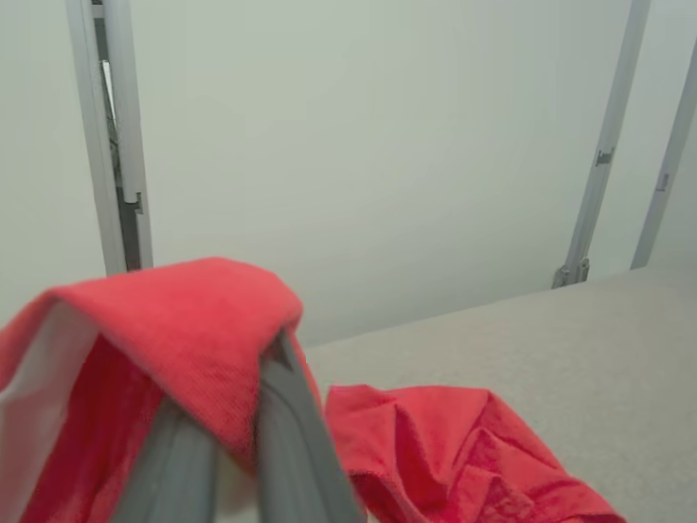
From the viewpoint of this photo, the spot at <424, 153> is ninety-four centimetres away.
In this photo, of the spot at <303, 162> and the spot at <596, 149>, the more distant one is the spot at <596, 149>.
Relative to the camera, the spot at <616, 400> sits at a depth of fifty centimetres.
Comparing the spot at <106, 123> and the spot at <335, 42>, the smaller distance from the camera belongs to the spot at <106, 123>.
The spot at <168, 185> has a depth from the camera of sixty-seven centimetres.
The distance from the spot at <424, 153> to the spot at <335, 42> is twenty-nine centimetres.
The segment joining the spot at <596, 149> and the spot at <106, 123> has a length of one hundred eleven centimetres.
